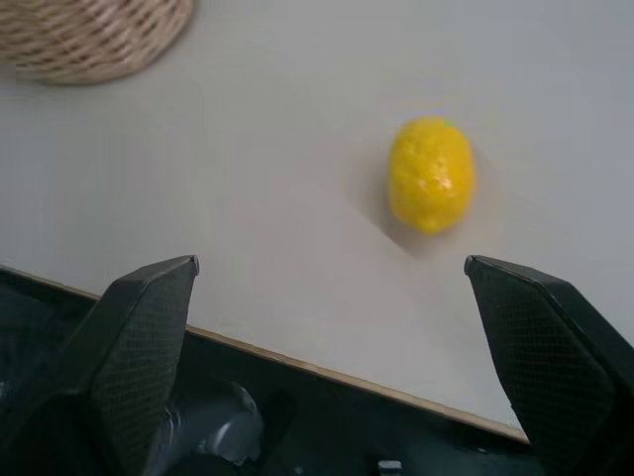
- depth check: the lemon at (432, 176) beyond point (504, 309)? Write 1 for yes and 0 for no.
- 1
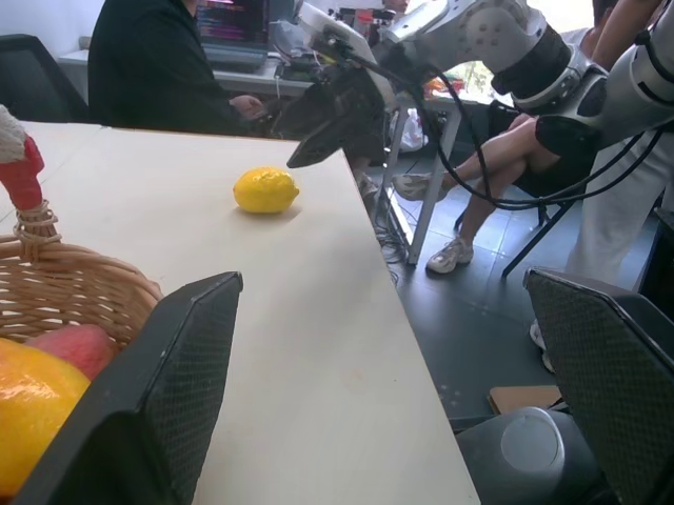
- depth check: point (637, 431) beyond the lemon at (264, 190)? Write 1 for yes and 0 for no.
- 0
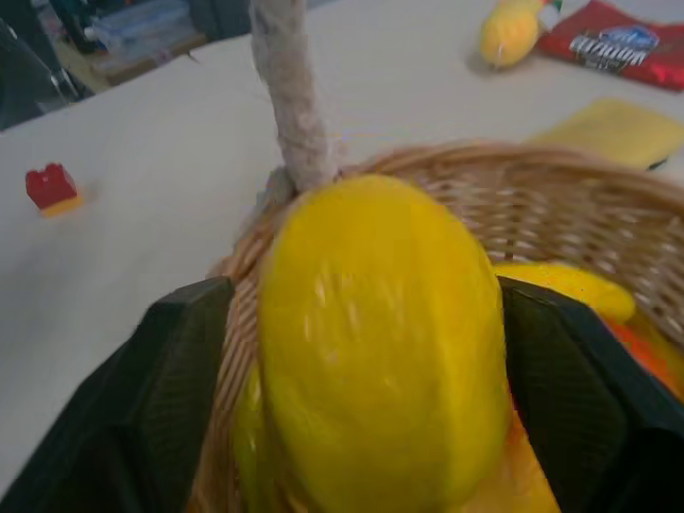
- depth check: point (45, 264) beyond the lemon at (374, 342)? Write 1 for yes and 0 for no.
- 1
